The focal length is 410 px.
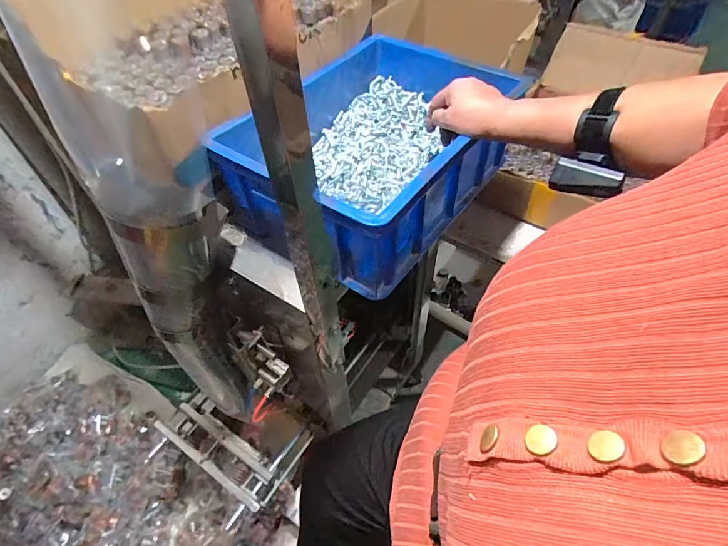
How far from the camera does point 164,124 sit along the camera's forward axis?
51.0 centimetres

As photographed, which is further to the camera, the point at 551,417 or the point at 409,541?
the point at 409,541

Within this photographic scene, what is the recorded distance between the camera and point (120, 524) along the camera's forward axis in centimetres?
109.9

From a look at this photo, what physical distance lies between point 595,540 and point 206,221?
469mm

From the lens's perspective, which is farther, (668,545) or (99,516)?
(99,516)

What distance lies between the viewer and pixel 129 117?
1.606ft

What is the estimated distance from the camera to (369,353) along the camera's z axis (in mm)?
1047

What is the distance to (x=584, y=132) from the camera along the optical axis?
1.417ft

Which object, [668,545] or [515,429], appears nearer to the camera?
[668,545]

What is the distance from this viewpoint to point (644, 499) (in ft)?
0.45

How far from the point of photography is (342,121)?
2.362 ft

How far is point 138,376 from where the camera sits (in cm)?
144.5

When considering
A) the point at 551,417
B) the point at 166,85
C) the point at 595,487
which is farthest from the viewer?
the point at 166,85

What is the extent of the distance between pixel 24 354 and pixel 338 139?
1.39 m

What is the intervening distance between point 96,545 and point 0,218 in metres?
0.91

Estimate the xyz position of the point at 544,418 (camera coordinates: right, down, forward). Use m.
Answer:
(0.073, 0.059, 0.168)

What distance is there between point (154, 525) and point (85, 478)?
227mm

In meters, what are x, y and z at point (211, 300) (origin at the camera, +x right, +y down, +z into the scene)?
(-0.230, 0.041, 0.627)

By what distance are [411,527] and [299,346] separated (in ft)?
1.46

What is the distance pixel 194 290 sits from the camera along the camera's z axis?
542 mm

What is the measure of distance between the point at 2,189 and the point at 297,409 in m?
1.01

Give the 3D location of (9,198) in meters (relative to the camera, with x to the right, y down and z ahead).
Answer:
(-0.988, -0.208, 1.154)

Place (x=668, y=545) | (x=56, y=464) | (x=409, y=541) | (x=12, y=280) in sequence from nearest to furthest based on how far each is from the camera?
(x=668, y=545) → (x=409, y=541) → (x=56, y=464) → (x=12, y=280)
